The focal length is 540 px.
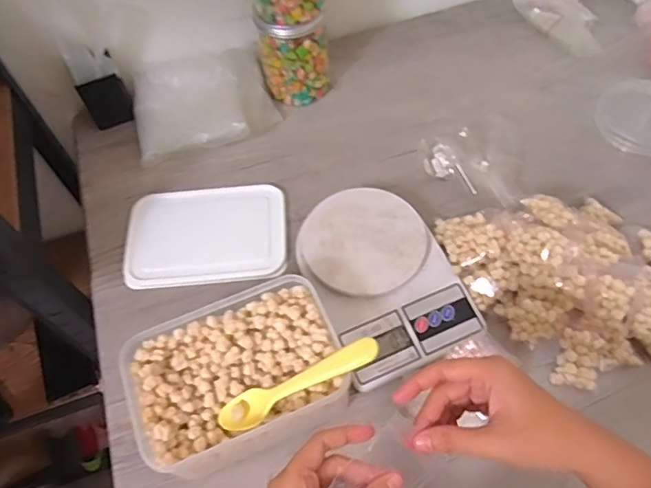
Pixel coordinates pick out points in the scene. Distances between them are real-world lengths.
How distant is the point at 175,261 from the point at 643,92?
567 millimetres

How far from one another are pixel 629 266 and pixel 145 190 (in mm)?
562

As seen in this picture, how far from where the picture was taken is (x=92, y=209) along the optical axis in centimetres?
67.9

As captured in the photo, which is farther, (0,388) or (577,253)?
(0,388)

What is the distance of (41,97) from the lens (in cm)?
74.8

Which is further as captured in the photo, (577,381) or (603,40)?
(603,40)

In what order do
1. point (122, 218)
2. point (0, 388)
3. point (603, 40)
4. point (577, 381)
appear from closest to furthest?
point (577, 381), point (122, 218), point (603, 40), point (0, 388)

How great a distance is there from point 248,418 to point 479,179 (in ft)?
1.203

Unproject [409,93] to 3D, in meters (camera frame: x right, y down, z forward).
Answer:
(0.119, -0.213, 0.765)

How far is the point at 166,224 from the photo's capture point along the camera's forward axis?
25.33 inches

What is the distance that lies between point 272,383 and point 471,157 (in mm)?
362

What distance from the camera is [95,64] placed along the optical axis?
2.276 ft

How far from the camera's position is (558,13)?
2.554ft

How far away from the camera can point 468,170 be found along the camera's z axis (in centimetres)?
64.5

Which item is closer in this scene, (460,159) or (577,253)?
(577,253)

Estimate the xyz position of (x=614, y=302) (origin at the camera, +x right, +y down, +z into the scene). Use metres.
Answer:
(0.280, 0.057, 0.523)

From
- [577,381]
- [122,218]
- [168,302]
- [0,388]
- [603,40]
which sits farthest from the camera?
[0,388]

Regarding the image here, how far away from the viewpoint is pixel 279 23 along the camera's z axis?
2.108ft

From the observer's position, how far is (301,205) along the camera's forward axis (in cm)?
66.9

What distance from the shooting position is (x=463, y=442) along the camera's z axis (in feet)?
1.124

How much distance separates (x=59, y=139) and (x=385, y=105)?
476 mm

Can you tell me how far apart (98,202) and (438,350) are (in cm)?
45.2

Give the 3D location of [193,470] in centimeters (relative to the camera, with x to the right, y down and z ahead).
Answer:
(-11.3, 19.5, 46.5)
